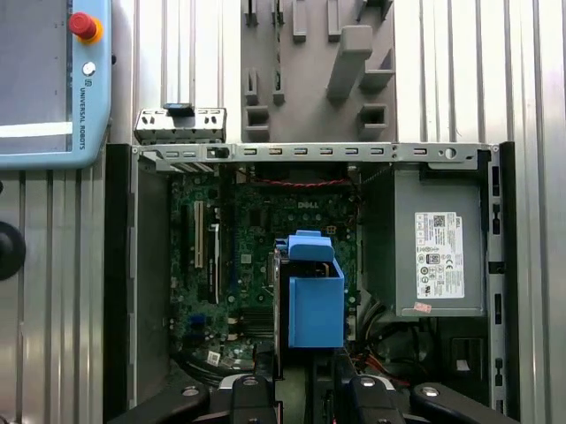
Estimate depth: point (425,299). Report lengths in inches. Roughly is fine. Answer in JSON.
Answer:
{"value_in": 12}
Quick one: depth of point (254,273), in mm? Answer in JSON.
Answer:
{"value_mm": 455}
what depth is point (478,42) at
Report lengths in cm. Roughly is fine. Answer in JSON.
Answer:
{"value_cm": 48}
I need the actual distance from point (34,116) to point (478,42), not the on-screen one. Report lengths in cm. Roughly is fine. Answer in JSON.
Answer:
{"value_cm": 61}
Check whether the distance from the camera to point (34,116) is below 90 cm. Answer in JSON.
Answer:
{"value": true}
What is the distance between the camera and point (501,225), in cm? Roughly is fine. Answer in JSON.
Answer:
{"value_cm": 30}
